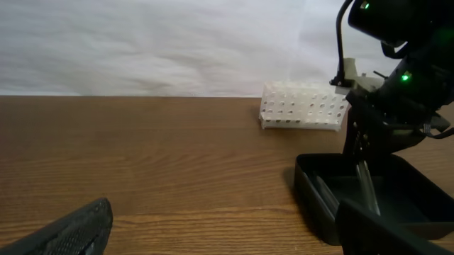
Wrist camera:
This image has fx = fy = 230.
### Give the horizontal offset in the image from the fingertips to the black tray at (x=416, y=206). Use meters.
Roughly 0.280m right for the black tray at (x=416, y=206).

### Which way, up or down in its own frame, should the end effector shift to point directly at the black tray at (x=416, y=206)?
The gripper should go down.

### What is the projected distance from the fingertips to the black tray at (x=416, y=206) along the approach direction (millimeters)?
The black tray at (x=416, y=206): 185mm.

